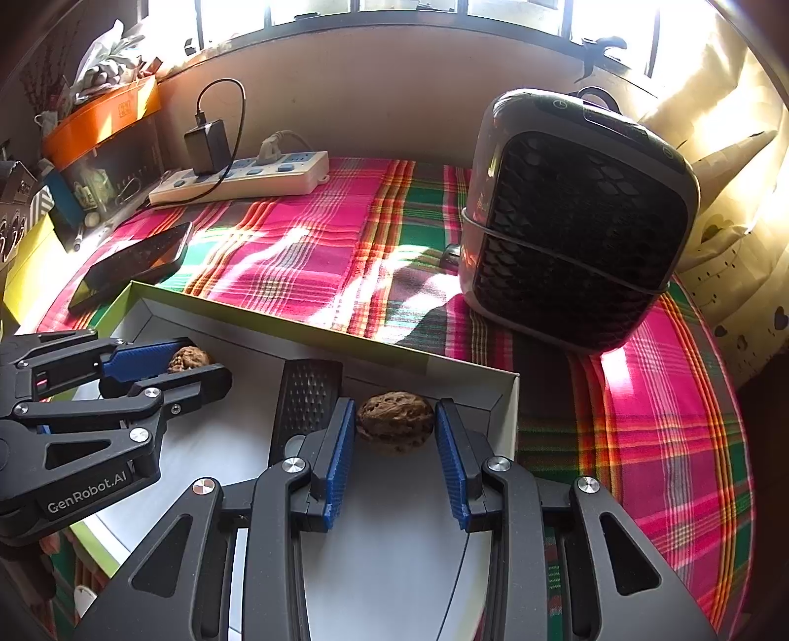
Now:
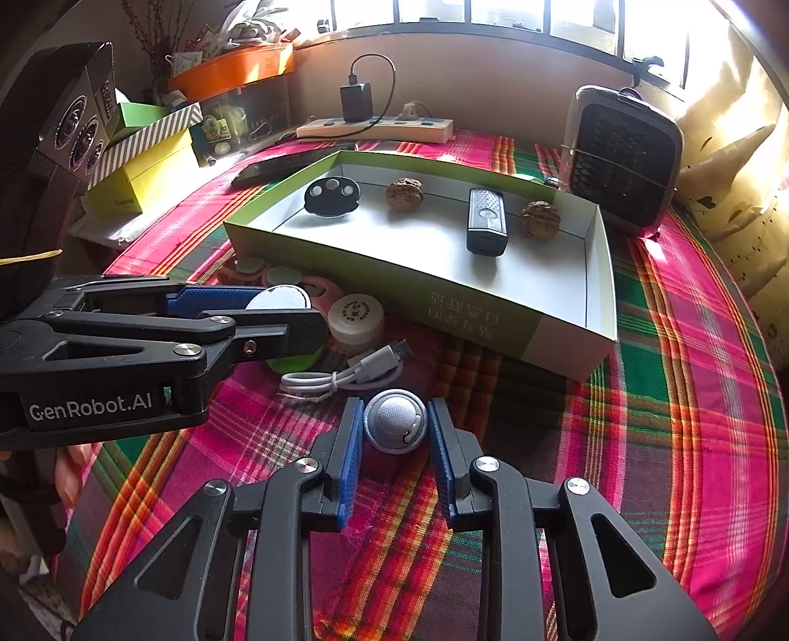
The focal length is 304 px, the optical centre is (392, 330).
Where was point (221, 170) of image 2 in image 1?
[79, 263]
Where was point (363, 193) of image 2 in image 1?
hidden
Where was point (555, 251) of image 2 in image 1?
[423, 468]
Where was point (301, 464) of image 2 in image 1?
on the gripper
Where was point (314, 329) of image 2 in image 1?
moved
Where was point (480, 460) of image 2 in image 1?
on the gripper
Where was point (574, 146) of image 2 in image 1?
[483, 222]
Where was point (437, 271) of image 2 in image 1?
hidden
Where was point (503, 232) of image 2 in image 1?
hidden
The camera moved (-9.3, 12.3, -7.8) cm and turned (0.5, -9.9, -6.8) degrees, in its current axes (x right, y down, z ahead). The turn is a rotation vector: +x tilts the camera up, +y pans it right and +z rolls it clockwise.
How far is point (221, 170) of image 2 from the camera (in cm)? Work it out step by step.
In image 1: (79, 263)
Lens distortion: too large to triangulate
Depth by eye: about 39.8 cm
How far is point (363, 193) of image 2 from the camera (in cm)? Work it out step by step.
In image 1: hidden, so can't triangulate
Depth by eye: about 25.8 cm
